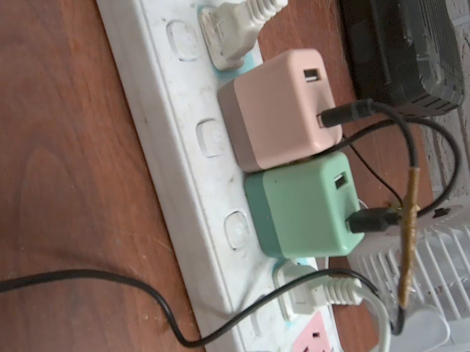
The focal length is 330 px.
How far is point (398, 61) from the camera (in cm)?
33.3
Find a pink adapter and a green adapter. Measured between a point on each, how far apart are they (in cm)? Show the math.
Pink adapter: pixel (277, 111), depth ≈ 14.1 cm
Green adapter: pixel (302, 210), depth ≈ 14.7 cm
Difference in the image plane ≈ 4.1 cm
Depth difference = 14.7 - 14.1 = 0.6 cm
Distance = sqrt(difference in the image plane^2 + depth difference^2) = sqrt(4.1^2 + 0.6^2) = 4.1 cm
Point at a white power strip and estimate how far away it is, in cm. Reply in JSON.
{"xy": [157, 75], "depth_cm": 13.9}
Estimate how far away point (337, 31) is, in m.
0.34
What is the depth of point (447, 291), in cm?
20.3
